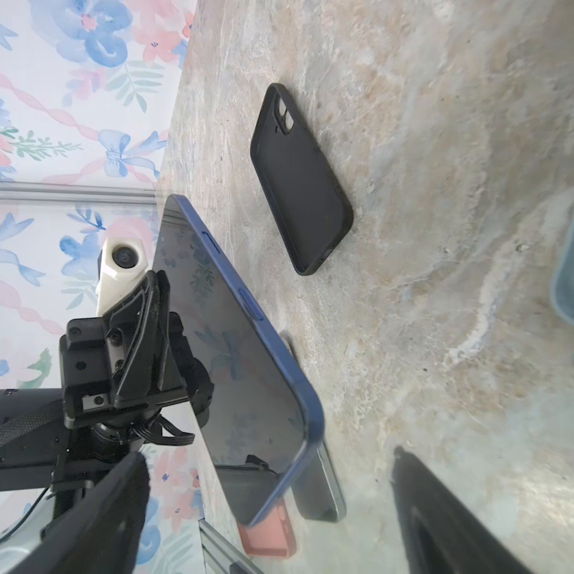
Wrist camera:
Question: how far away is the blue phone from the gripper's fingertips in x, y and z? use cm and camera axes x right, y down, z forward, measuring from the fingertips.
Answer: [-0.1, -0.3, 2.4]

